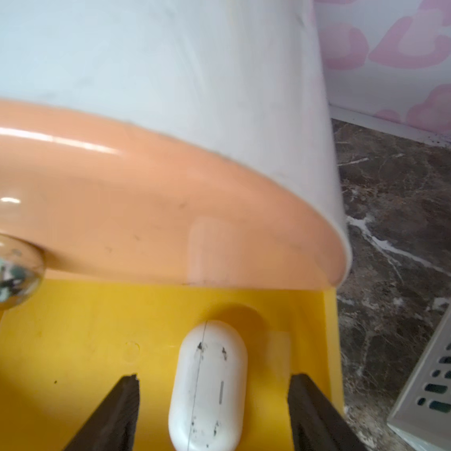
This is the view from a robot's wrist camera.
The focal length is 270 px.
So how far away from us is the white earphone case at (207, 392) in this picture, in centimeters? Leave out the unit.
13.9
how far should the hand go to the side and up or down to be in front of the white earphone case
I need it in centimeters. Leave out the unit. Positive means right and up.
[-0.2, -4.1]
